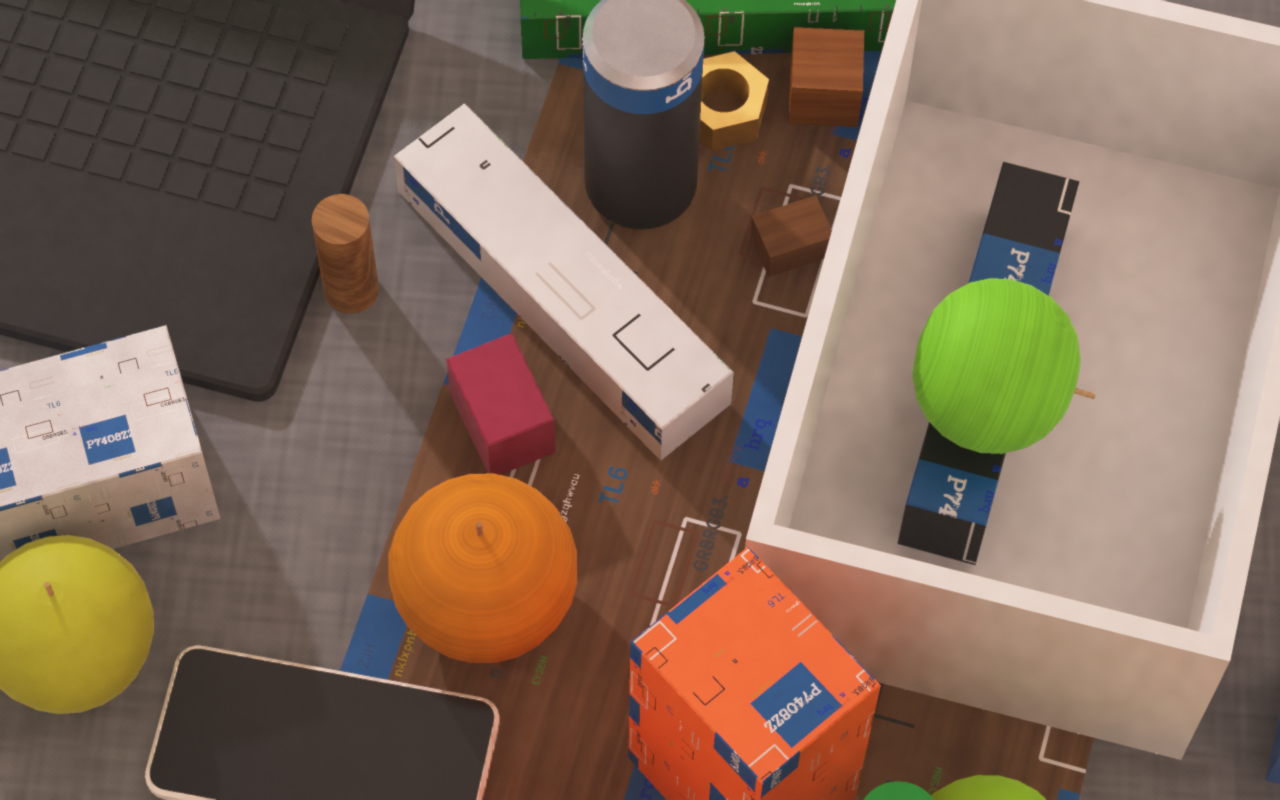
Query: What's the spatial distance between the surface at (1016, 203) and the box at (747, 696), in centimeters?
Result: About 31cm apart.
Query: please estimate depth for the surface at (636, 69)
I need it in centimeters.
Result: The depth is 136cm.
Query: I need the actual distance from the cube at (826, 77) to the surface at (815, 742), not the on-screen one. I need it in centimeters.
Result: About 38cm.
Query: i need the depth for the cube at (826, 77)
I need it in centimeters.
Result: 148cm, roughly.
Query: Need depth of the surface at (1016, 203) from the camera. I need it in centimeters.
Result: 143cm, roughly.
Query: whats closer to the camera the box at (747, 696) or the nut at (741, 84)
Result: Should be the box.
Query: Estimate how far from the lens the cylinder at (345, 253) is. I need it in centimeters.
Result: 141cm, roughly.
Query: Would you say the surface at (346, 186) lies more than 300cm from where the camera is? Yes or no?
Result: No
